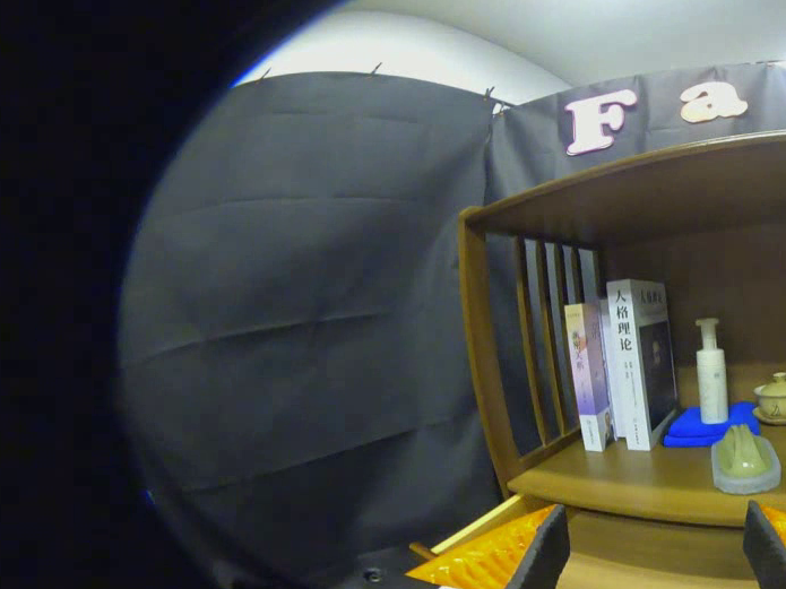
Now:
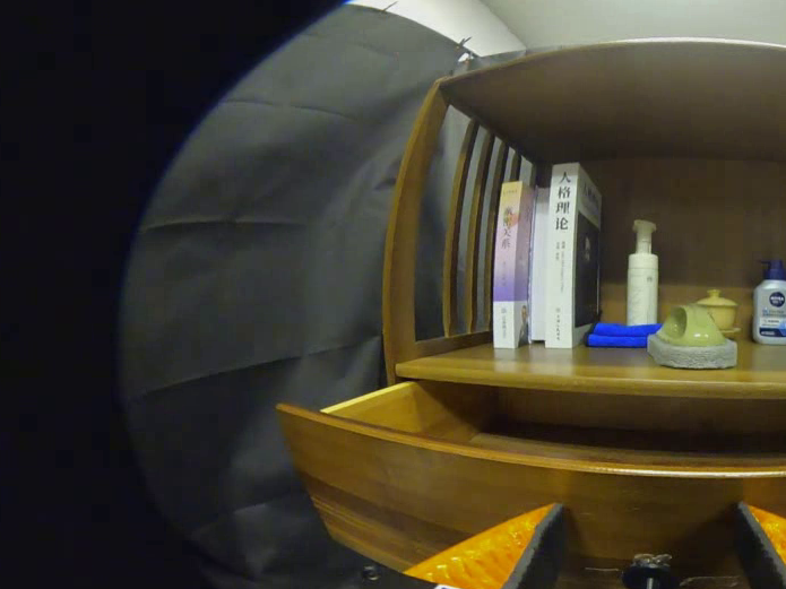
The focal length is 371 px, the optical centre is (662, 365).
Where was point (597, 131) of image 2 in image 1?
[649, 221]
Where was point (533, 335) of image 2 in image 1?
[618, 434]
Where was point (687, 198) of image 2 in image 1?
[749, 274]
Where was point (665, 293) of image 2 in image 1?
[736, 377]
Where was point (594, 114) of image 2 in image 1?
[633, 215]
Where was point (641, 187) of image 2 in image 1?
[704, 269]
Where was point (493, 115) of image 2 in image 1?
[536, 229]
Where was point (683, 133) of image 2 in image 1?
[730, 214]
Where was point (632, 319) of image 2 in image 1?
[705, 413]
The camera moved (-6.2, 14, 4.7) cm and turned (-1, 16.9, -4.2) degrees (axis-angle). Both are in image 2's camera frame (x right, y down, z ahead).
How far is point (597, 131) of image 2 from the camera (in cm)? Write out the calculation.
Match in image 1: (649, 221)
Lens distortion: too large to triangulate
Depth by eye ~ 44.2 cm
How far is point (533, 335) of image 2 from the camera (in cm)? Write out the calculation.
Match in image 1: (618, 434)
Lens distortion: too large to triangulate
Depth by eye ~ 45.1 cm
